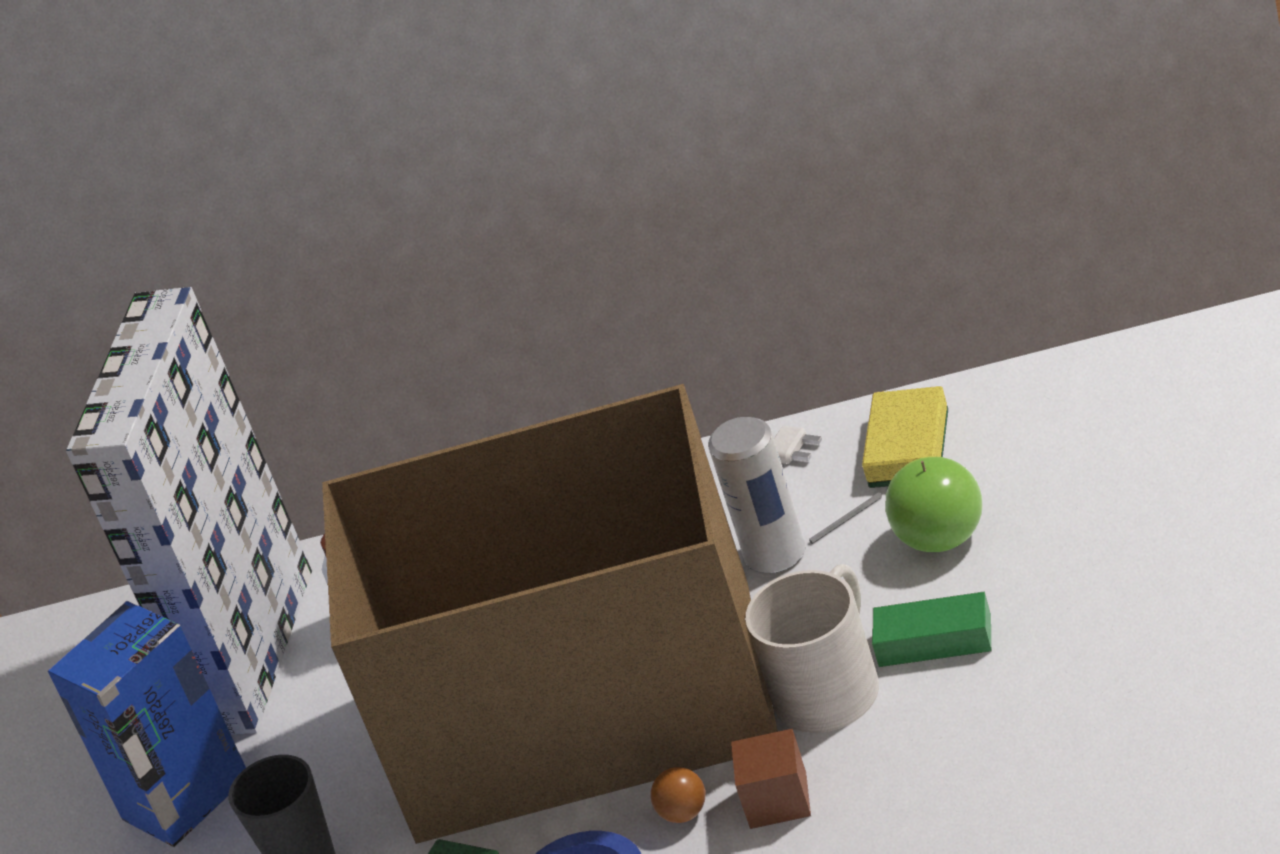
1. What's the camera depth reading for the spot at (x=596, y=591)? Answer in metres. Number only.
2.62
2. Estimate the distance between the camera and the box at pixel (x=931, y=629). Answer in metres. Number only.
2.75
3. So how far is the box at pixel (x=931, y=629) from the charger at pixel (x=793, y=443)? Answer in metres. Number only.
0.30
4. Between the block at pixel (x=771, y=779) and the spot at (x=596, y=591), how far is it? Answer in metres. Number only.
0.20
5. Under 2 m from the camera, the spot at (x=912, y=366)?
no
